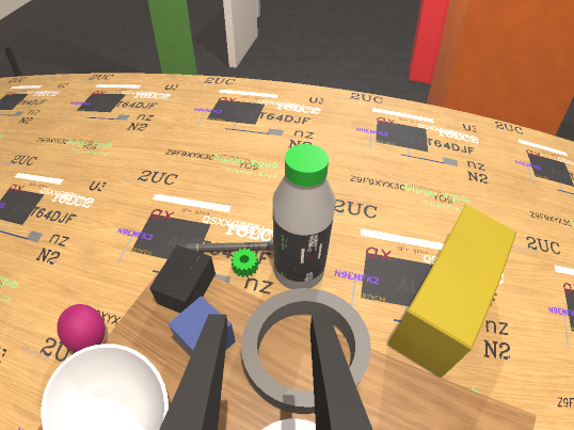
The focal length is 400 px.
The distance from the camera to the bottle at (302, 218) is 28.1 centimetres.
The gear at (244, 263) appears at a camera distance of 35.7 centimetres.
In camera coordinates, the ball at (80, 328) has a depth of 27.5 centimetres.
